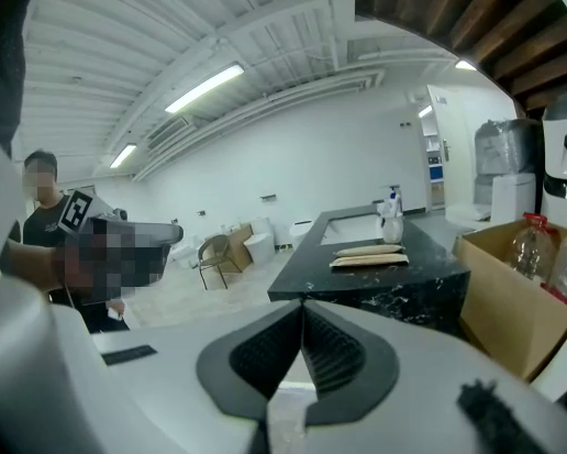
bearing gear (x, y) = not in view
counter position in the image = (375, 265)
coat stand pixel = not in view
